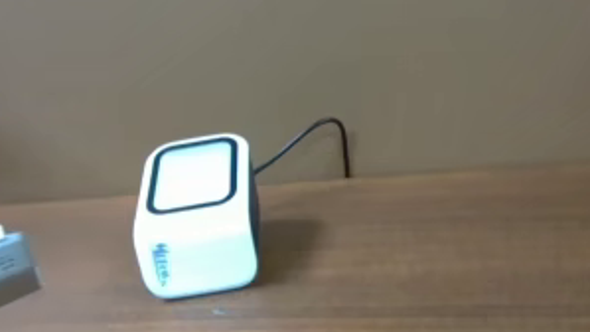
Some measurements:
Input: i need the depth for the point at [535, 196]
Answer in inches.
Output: 20.9in
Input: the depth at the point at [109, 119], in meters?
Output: 0.687m
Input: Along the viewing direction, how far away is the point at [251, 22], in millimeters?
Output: 603mm
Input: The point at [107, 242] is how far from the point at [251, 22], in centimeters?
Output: 24.6cm
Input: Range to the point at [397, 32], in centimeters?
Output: 57.2cm
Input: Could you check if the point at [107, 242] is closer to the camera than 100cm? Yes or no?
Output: yes
